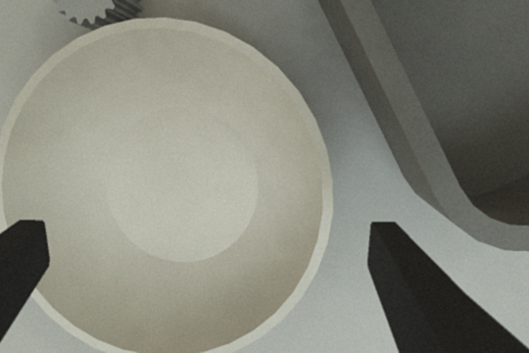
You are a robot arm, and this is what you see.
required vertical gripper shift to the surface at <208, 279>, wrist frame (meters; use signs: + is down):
0.04
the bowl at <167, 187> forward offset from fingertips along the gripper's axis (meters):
0.06
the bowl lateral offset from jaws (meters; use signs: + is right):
-0.02
